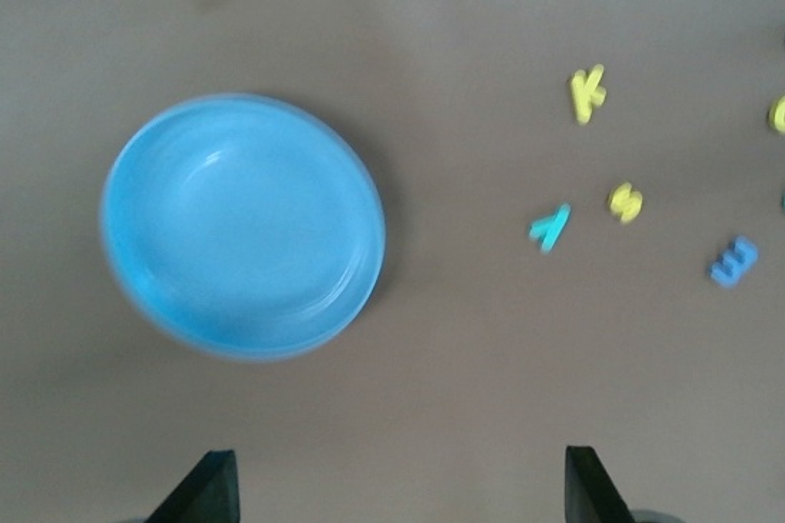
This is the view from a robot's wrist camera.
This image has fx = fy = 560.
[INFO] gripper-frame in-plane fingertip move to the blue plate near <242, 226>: Left 13.8 cm, up 5.7 cm.
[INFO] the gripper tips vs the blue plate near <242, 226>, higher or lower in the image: Lower.
